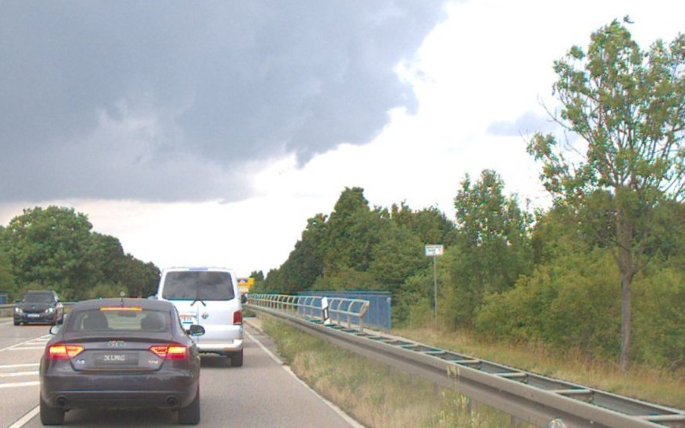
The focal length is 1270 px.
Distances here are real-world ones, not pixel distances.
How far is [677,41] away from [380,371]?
8.26 metres

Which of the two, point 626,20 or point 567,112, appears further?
point 626,20

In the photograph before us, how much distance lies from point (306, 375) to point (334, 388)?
4.00 metres

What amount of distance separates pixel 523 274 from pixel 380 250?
42.2 m

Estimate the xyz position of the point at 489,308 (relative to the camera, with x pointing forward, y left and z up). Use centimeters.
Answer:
(3356, -380, -236)

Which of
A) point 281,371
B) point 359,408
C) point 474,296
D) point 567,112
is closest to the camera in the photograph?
point 359,408

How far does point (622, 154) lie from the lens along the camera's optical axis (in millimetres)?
22697

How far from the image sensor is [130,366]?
13.5 m

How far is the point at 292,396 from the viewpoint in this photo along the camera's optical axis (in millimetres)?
18466

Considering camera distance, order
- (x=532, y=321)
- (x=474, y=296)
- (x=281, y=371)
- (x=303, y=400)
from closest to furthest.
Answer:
(x=303, y=400) < (x=281, y=371) < (x=532, y=321) < (x=474, y=296)

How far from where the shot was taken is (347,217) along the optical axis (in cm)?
7880

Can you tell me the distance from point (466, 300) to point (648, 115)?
1314 centimetres

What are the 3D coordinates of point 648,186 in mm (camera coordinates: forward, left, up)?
(23634, -5508, 461)

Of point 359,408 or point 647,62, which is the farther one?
point 647,62

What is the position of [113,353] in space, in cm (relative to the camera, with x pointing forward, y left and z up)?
(1355, 247, -143)

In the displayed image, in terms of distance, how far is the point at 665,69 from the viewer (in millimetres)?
23217

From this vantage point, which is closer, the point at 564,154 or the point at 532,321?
the point at 564,154

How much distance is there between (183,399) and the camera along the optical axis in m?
13.7

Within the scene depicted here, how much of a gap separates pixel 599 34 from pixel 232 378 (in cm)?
952

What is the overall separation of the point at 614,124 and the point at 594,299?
573 cm

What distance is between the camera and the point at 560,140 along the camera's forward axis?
85.8 feet

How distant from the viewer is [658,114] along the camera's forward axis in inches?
892

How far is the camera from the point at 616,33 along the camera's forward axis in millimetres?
24987
